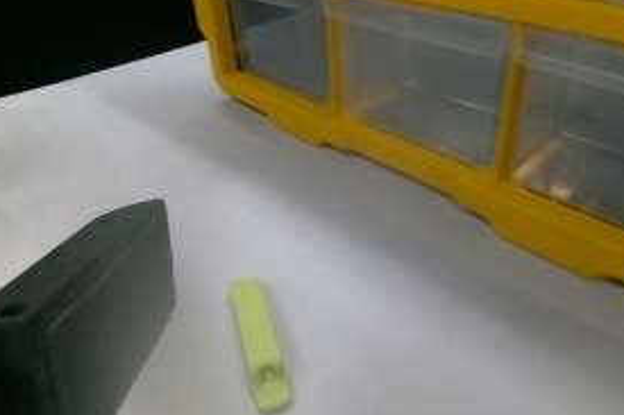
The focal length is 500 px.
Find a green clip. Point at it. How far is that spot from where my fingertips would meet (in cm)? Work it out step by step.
Where the fingertips would meet: at (396, 214), depth ≈ 11.2 cm
Green clip: at (259, 348), depth ≈ 19.1 cm
Forward = object depth - fingertip depth = 19.1 - 11.2 = 7.9 cm
Right of the fingertips ≈ -4.7 cm
Down from the fingertips ≈ 5.7 cm
Straight-line distance = sqrt(forward^2 + right^2 + down^2) = sqrt(7.9^2 + (-4.7)^2 + 5.7^2) = 10.8 cm
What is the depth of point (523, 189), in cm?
24.9
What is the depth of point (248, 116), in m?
0.383
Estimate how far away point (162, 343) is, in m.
0.206
